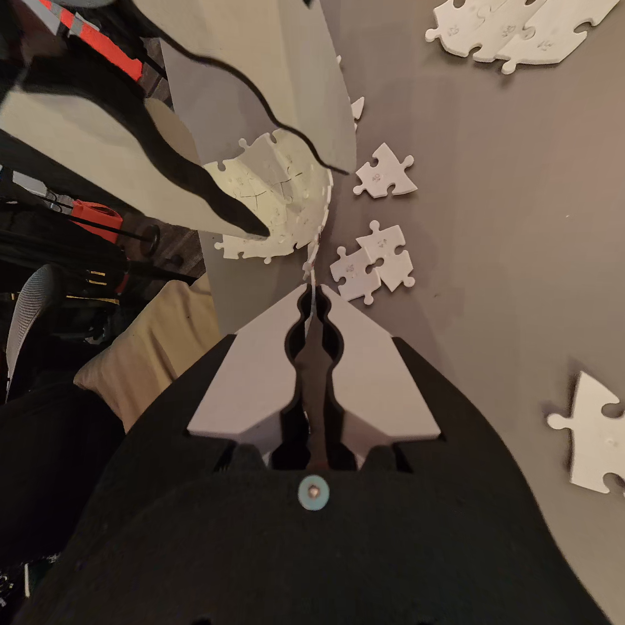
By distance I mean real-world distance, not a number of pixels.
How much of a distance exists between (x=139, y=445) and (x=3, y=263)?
1405mm

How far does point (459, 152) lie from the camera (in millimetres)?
136

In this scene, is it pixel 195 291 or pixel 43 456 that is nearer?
pixel 43 456

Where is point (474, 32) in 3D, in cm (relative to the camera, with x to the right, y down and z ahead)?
(8.4, -14.4, 13.5)

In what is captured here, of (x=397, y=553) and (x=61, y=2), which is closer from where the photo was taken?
(x=397, y=553)

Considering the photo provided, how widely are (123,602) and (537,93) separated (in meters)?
0.209

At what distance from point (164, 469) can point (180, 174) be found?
0.311 ft

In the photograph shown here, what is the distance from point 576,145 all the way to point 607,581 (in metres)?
0.165

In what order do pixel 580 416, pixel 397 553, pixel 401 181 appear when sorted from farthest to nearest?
1. pixel 401 181
2. pixel 580 416
3. pixel 397 553

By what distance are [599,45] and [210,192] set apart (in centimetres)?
17.3

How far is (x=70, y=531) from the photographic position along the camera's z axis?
0.201 metres

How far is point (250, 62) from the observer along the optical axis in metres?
0.069

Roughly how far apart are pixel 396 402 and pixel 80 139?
0.119 meters

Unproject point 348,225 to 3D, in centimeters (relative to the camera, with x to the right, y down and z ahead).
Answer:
(2.3, -5.6, 16.9)

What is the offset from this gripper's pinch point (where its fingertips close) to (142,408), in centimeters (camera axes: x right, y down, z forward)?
(-19.2, 12.3, 14.4)

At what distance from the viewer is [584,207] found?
0.106 metres

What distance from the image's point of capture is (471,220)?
0.129 metres

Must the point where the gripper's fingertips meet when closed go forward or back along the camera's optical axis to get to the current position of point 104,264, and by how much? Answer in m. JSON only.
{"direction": "forward", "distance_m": 0.403}

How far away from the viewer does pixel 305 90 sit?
77mm

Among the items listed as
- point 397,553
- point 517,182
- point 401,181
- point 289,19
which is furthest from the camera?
point 401,181

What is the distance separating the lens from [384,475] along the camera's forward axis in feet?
0.172

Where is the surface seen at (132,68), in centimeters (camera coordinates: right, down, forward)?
(-160.4, -217.7, 234.2)

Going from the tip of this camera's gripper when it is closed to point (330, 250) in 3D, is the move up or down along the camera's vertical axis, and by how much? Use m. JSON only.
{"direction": "up", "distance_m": 0.026}

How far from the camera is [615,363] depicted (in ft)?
0.315

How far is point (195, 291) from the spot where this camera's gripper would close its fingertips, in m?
0.222

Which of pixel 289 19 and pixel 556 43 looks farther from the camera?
pixel 556 43

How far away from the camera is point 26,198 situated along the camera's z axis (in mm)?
2027
